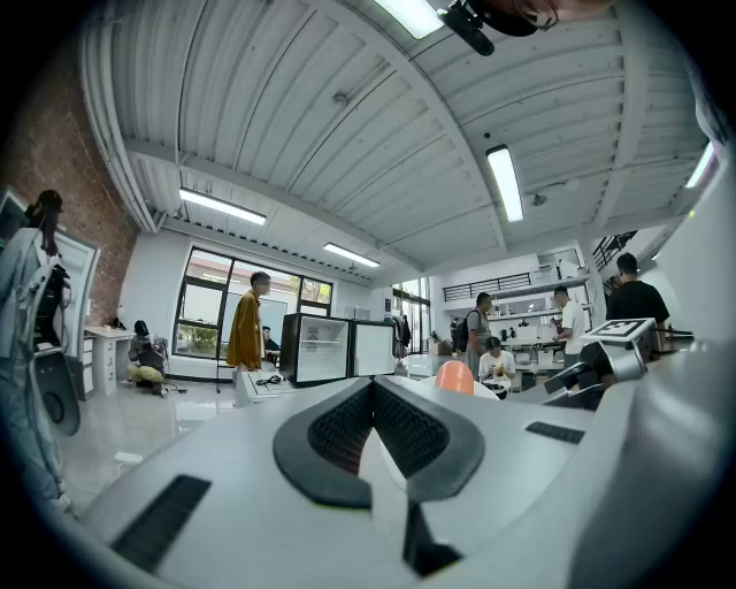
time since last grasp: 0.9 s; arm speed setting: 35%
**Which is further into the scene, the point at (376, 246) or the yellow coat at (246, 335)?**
point at (376, 246)

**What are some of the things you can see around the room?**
People, windows, ceiling lights, a small glass-fronted cabinet, an orange rounded object

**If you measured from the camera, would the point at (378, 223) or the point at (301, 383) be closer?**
point at (301, 383)

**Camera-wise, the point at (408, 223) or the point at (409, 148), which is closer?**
point at (409, 148)

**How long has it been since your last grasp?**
It has been 0.9 s since my last grasp.

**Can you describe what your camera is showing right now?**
A wide fisheye view past dark gripper fingers shows a bright workshop-like room with a white ribbed ceiling, a brick wall, large windows and several people standing or sitting around.

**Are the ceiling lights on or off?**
On

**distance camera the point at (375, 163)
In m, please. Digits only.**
1.63

